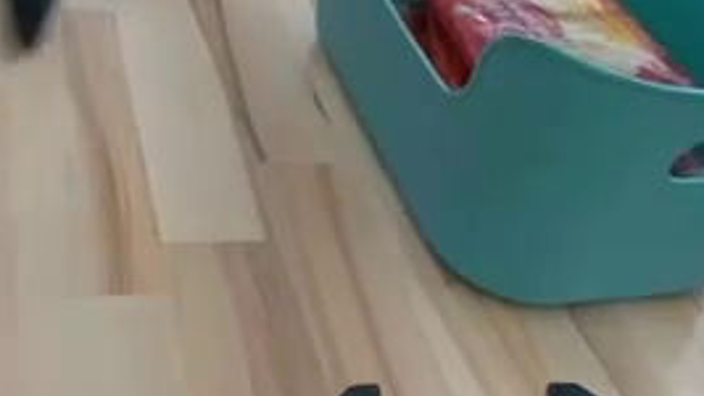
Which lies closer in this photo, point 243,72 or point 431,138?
point 431,138

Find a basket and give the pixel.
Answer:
(570,186)

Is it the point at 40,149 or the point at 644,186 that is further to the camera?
the point at 40,149

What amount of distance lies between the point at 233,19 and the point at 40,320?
0.778 ft

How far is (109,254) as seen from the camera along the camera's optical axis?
32.1 cm

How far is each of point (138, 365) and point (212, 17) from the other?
24.6 centimetres

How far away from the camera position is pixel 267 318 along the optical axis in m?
0.32

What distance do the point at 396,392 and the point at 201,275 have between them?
0.281 ft

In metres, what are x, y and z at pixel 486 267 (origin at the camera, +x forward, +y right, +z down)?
(0.339, 0.054, 0.028)

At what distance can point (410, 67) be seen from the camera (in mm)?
352

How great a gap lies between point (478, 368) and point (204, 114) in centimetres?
17.7

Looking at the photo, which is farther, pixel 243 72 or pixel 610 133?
pixel 243 72

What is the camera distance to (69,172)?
13.87 inches

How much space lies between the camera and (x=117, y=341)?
0.29 meters

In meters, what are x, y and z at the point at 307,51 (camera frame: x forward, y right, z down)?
(0.474, -0.023, -0.078)

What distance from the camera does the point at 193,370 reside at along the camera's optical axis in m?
0.29

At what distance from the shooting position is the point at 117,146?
0.37m

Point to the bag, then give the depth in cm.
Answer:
[544,14], 40.5 cm

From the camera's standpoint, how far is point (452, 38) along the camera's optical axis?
1.264 ft
